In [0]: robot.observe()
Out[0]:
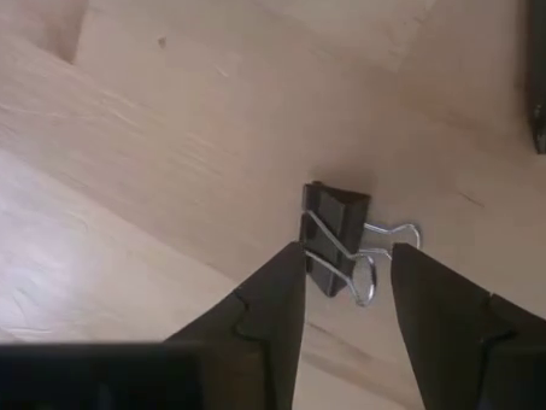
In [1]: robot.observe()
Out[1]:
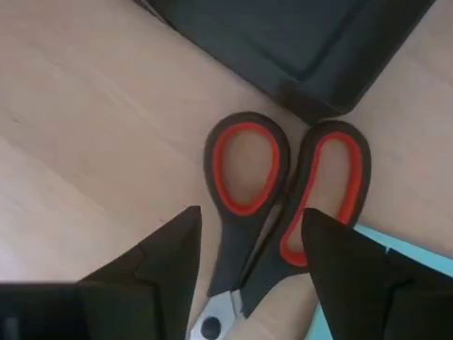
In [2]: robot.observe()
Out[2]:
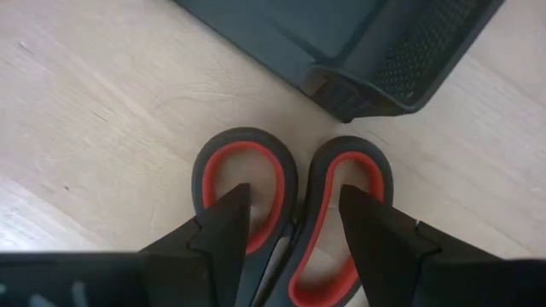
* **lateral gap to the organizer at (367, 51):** 0.020 m to the right
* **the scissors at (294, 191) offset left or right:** 0.004 m to the left
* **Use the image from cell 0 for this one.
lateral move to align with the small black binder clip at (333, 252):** 0.006 m to the left
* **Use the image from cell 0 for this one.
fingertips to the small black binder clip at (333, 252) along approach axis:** 0.016 m
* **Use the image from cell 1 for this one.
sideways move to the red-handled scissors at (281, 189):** 0.016 m to the right
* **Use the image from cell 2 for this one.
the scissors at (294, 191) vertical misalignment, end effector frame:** 0.013 m up
